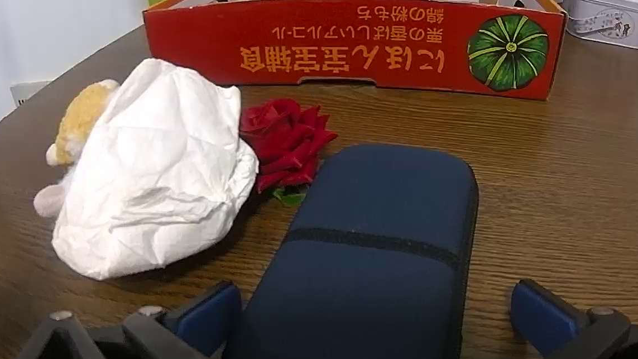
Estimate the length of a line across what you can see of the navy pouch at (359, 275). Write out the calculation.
Actual size: about 6.5 cm
Edges: (269, 264), (465, 288)
Apparent size = sqrt((465 - 269)^2 + (288 - 264)^2) = 197 px
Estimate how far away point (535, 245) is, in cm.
18.3
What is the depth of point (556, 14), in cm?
25.1
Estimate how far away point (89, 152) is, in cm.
14.4
